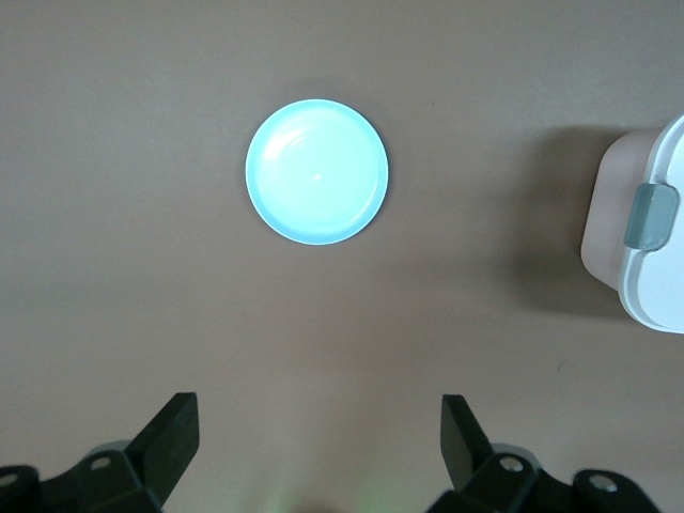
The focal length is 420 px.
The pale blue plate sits 543 mm from the camera.
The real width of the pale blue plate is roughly 184 mm.
